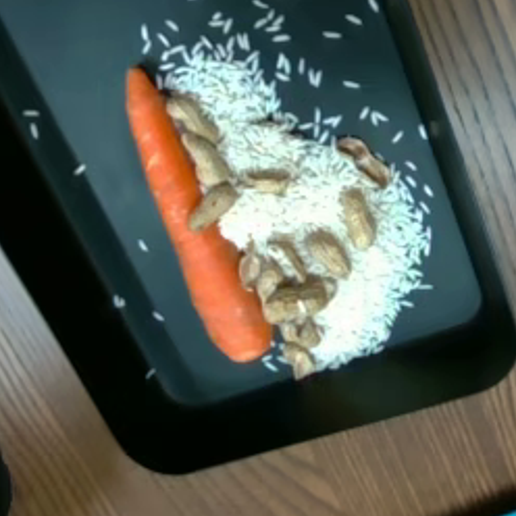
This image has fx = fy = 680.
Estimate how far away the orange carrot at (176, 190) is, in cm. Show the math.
Actual size ~ 12.9 cm
Endpoints: (127, 76), (250, 358)
Size in the image = sqrt((250 - 127)**2 + (358 - 76)**2) = 308 px
Depth = focal length * actual size / size in the image = 680 * 12.9 / 308 = 28.5 cm
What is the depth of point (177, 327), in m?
0.324
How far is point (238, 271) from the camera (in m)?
0.285
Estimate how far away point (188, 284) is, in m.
0.291
